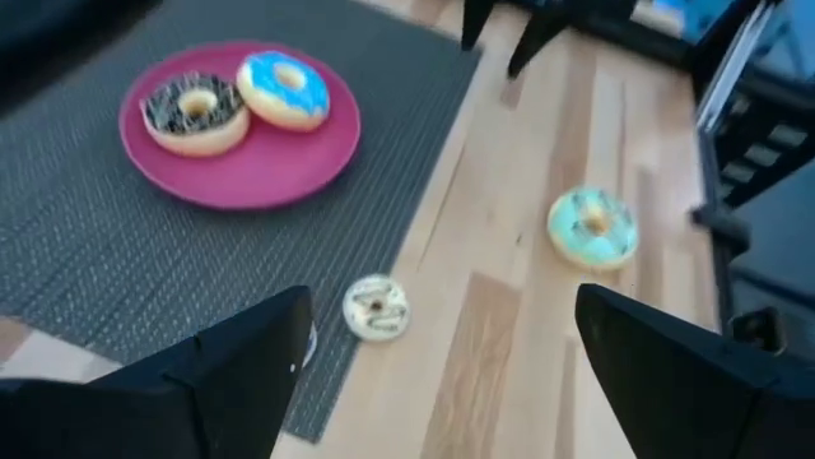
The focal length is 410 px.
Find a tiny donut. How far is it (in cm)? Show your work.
Pixel: (592, 225)
Opposite edges: (560, 197), (625, 262)
Size in the image = √((625 − 560)² + (262 − 197)²) = 92 px
Physical size ≈ 7.9 cm
Depth = focal length × physical size / size in the image = 410 × 7.9 / 92 = 35.2 cm
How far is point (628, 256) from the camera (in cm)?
36.4
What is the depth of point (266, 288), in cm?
30.6
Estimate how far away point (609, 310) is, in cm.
9.1
